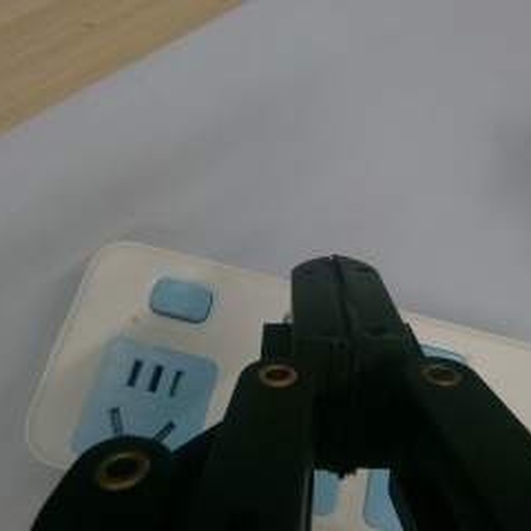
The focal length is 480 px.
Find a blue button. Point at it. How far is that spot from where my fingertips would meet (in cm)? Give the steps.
Where the fingertips would meet: pixel (326, 297), depth ≈ 11.4 cm
Blue button: pixel (182, 299), depth ≈ 15.1 cm
Ahead = object depth − fingertip depth = 15.1 − 11.4 = 3.7 cm
Right of the fingertips ≈ -4.2 cm
Down from the fingertips ≈ 0.3 cm
Straight-line distance = √(ahead² + right² + down²) = √(3.7² + (-4.2)² + 0.3²) = 5.6 cm
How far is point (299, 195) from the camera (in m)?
0.202
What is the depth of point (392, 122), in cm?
22.0
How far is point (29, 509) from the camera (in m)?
0.154
